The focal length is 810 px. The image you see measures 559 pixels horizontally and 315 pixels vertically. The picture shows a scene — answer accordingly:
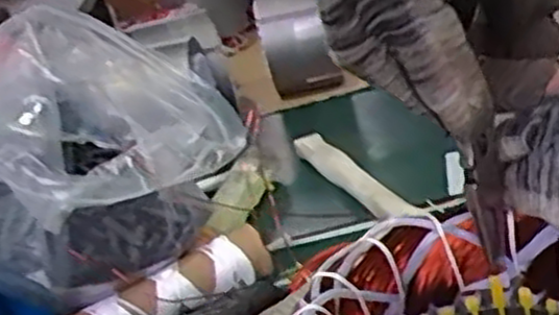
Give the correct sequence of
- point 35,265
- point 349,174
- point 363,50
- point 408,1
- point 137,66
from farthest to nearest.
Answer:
point 349,174
point 137,66
point 35,265
point 363,50
point 408,1

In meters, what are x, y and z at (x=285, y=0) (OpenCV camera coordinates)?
(0.012, -0.213, 1.134)

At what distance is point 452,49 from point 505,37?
53 mm

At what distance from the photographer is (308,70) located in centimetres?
116.9

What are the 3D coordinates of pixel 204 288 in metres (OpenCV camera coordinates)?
(-0.058, 0.105, 0.657)

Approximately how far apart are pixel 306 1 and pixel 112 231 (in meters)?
0.61

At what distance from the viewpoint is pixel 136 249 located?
633 millimetres

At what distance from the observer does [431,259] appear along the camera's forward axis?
325 mm

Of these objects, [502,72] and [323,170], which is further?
[323,170]

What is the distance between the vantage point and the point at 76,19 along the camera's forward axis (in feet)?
2.25

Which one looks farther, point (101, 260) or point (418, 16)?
point (101, 260)

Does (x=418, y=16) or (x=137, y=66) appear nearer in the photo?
(x=418, y=16)

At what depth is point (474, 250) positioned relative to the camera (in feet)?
1.05

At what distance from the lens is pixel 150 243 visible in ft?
2.15

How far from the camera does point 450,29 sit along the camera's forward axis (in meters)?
0.25

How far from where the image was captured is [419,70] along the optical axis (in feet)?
0.84

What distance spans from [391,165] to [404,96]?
25.40 inches

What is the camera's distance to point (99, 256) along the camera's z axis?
62.2 cm

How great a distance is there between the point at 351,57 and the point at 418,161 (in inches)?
26.01

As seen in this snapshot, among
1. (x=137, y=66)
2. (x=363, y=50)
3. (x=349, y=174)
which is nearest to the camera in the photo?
(x=363, y=50)

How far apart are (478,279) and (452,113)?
9.1 centimetres

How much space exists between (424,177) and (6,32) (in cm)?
45.1

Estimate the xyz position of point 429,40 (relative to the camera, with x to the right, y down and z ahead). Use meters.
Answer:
(0.047, -0.037, 0.250)
